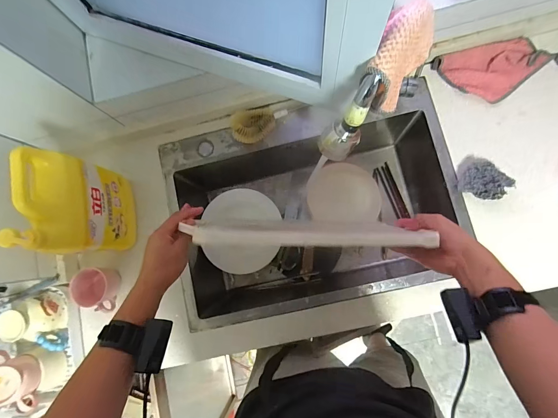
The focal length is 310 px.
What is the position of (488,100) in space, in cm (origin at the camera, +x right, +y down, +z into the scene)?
(46.8, -24.3, 68.9)

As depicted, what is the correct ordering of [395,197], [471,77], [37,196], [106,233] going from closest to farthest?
[37,196]
[106,233]
[471,77]
[395,197]

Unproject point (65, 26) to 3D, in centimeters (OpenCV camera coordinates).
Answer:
(-40.8, -34.8, 58.8)

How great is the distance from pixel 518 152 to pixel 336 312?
0.53 m

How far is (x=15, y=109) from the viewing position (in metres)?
0.59

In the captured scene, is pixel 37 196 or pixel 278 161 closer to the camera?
pixel 37 196

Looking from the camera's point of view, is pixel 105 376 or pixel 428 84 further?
pixel 428 84

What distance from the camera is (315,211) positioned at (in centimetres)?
85.6

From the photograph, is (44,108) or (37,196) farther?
(44,108)

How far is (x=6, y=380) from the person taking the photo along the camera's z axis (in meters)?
0.58

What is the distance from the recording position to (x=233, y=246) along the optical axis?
79.1 centimetres

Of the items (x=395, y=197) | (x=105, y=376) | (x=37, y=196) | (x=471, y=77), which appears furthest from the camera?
(x=395, y=197)

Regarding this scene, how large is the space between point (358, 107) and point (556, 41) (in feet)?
2.22

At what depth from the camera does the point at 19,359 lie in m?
0.63

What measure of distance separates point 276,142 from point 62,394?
584 millimetres

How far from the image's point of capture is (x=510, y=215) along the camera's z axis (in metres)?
0.66

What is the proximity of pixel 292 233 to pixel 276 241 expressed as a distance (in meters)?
0.05

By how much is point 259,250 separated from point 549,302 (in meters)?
1.04

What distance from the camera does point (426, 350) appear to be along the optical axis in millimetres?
1347

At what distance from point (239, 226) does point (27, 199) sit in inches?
16.90

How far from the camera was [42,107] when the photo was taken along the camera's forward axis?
62.7cm

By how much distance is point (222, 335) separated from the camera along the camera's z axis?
72.4 centimetres

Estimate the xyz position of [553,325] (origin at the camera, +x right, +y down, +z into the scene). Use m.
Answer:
(0.315, 0.134, 0.354)
